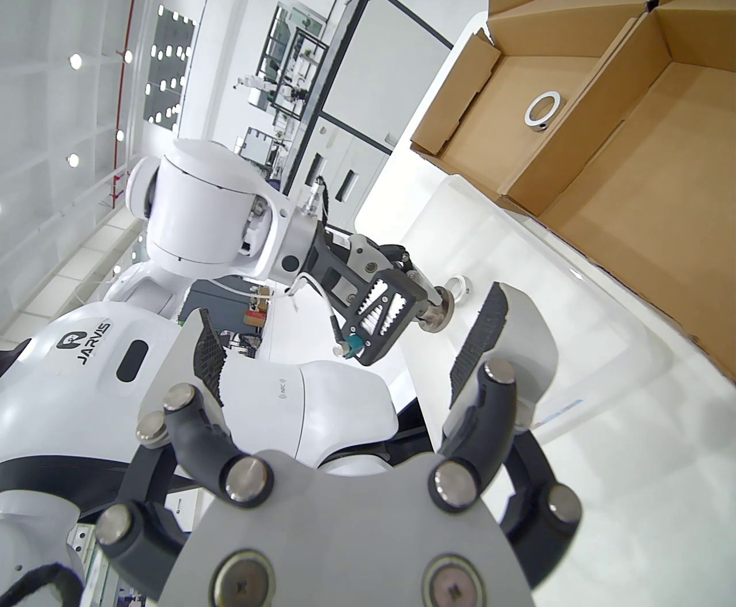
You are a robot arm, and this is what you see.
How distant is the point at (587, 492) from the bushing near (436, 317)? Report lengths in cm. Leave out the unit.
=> 20.8
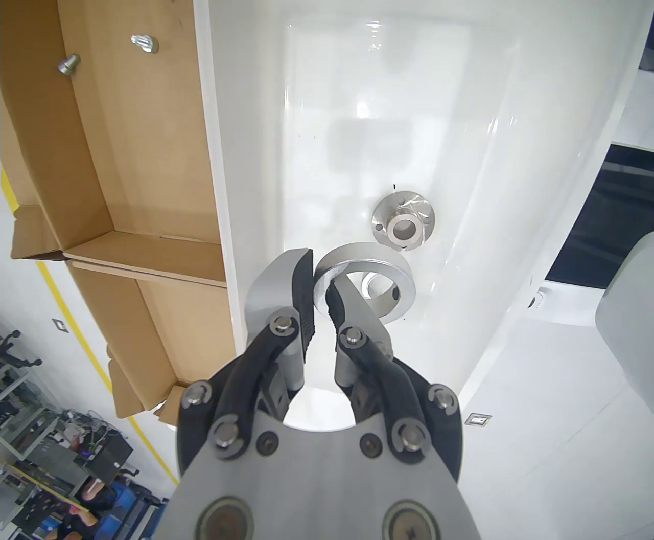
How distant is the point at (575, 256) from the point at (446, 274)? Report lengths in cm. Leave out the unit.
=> 56.2
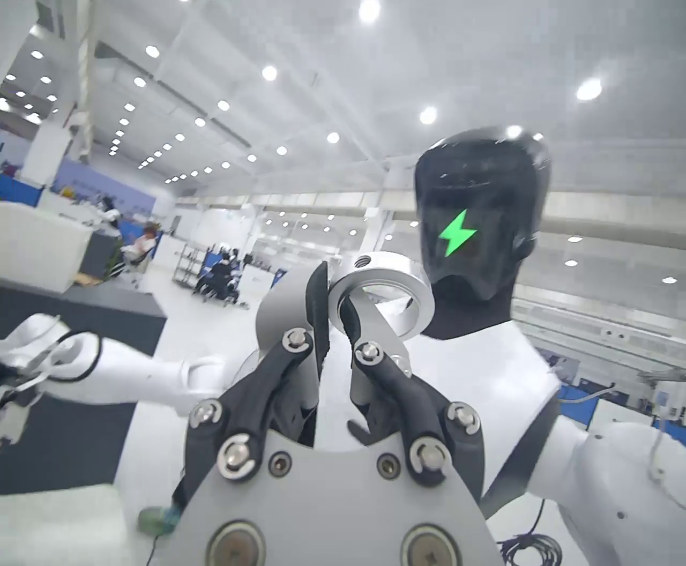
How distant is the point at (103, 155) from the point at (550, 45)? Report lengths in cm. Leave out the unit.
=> 917.9
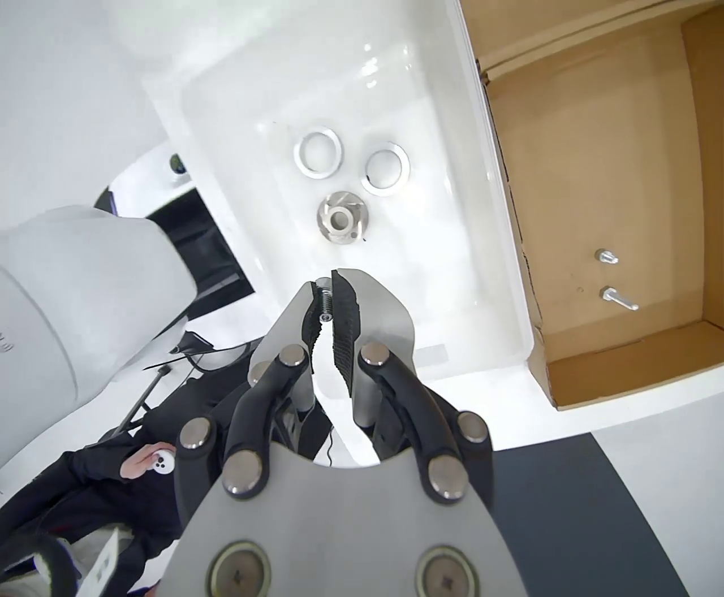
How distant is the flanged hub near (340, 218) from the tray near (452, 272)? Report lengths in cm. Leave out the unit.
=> 13.8
